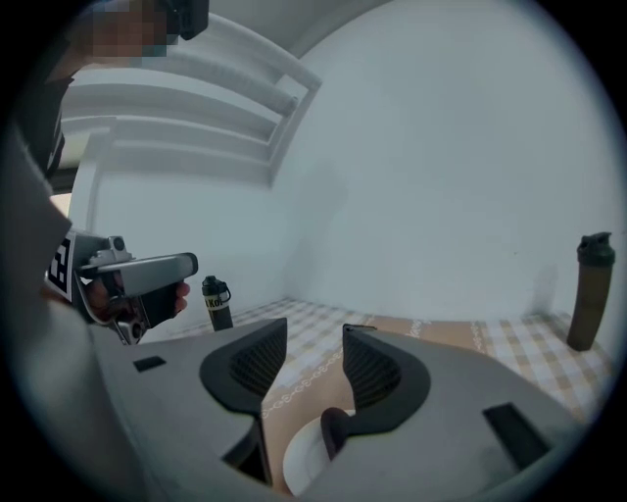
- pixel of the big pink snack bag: not in the image
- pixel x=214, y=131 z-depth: 630 mm
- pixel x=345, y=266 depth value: 566 mm
